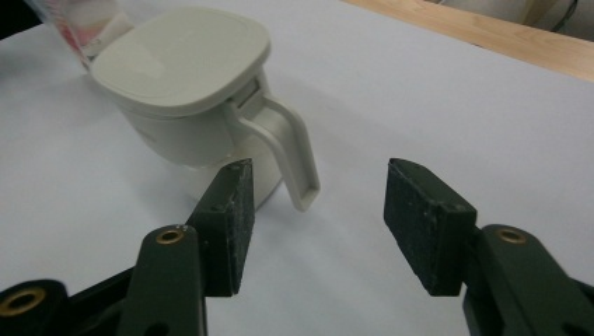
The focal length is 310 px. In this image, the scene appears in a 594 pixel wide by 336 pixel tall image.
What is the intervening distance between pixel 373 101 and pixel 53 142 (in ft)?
1.032

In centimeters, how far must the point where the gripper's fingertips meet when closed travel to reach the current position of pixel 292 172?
5.0

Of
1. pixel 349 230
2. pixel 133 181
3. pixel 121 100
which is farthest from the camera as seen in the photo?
pixel 133 181

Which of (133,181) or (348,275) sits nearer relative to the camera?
(348,275)

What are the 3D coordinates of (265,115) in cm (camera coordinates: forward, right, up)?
(15.3, -1.6, 2.6)

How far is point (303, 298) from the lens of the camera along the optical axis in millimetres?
180

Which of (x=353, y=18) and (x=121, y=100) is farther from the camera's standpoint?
(x=353, y=18)

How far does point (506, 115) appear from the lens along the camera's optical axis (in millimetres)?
240

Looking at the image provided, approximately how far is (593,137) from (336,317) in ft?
0.723

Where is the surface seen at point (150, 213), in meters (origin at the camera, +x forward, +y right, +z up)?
(0.234, -0.112, -0.035)

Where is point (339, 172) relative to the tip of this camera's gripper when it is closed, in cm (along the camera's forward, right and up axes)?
(11.9, 2.4, 0.3)

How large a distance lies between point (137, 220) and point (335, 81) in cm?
21.1

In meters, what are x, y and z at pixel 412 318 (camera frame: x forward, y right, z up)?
(0.165, 0.063, -0.083)

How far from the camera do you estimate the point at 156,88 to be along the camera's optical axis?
0.139m

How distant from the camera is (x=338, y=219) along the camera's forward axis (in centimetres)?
20.8

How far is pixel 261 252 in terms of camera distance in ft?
0.663

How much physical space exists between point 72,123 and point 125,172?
4.39 inches

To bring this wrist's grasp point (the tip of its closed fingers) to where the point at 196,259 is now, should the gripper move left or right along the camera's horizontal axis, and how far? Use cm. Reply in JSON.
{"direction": "left", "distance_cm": 2.9}

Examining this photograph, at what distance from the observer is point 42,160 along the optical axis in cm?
28.8

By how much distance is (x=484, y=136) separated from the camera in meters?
0.231

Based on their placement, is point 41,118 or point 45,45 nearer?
point 41,118

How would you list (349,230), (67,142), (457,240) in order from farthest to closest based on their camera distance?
1. (67,142)
2. (349,230)
3. (457,240)

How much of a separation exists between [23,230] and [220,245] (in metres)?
0.264

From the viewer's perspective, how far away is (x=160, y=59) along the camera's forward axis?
0.504ft

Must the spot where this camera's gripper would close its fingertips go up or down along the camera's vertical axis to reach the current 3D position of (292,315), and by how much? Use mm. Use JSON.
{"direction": "down", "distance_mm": 79}

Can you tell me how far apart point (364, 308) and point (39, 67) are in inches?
18.88

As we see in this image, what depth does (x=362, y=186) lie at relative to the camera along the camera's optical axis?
0.724 ft
